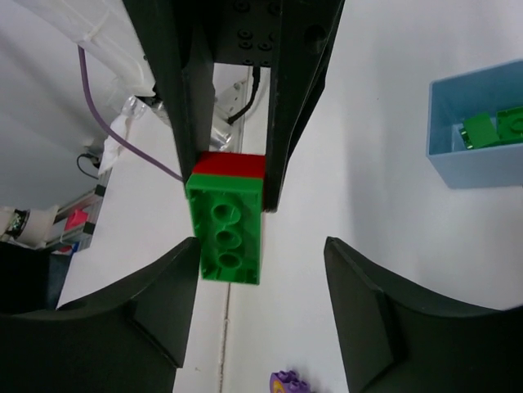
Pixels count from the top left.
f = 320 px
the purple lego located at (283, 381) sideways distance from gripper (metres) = right by 0.019
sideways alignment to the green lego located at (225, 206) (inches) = left by 0.6
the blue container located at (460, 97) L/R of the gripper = right
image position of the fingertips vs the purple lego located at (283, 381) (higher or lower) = higher
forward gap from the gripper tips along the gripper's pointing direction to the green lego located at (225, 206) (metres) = 0.010
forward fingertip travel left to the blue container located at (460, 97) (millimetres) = 169
